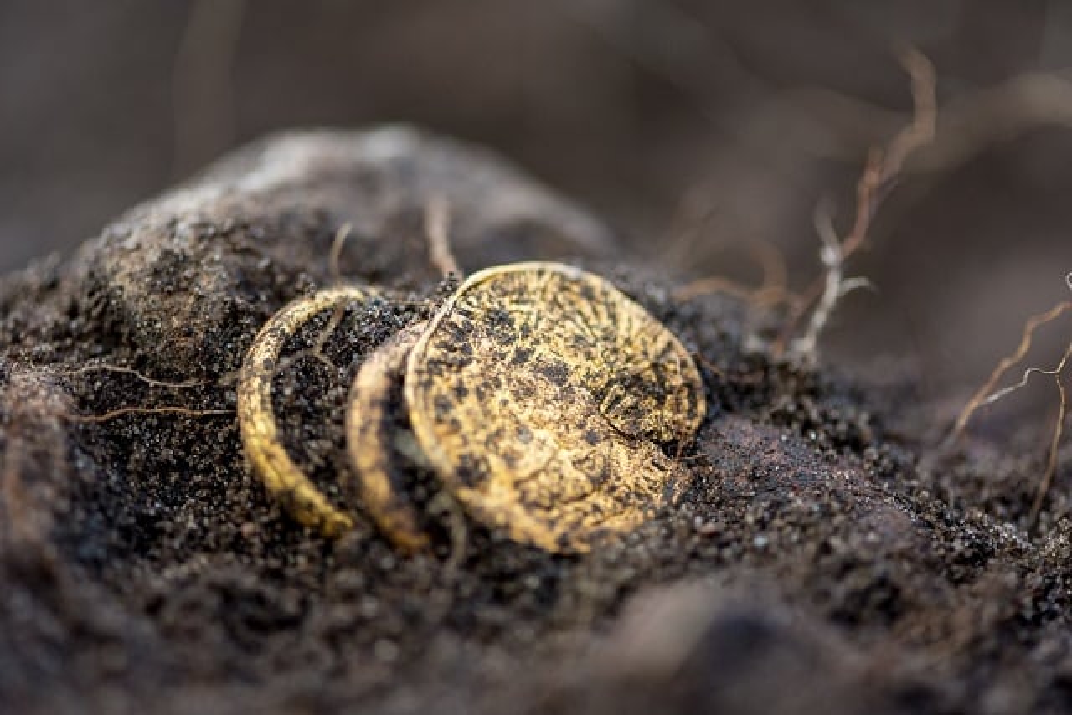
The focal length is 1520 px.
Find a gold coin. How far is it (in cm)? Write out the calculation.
Pixel: (551, 404)
Opposite edges: (438, 313), (672, 498)
Span in pixels = sqrt((672 - 438)^2 + (498 - 313)^2) = 298 px
Real span: about 1.9 cm
Distance from the camera = focal length * real span / span in pixels = 1520 * 1.9 / 298 = 9.7 cm
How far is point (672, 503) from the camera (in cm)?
9.4
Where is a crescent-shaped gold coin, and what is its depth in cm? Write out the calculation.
Pixel: (265, 417)
Opposite edges: (285, 307), (300, 523)
Span in pixels = sqrt((300 - 285)^2 + (523 - 307)^2) = 217 px
Real span: about 1.3 cm
Distance from the camera = focal length * real span / span in pixels = 1520 * 1.3 / 217 = 9.1 cm
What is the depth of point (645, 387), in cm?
10.2
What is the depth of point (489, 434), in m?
0.09
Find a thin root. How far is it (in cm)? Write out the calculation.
Pixel: (866, 210)
Opposite edges: (793, 354), (930, 62)
Span in pixels = sqrt((930 - 793)^2 + (354 - 62)^2) = 323 px
Real span: about 2.6 cm
Distance from the camera = focal length * real span / span in pixels = 1520 * 2.6 / 323 = 12.2 cm
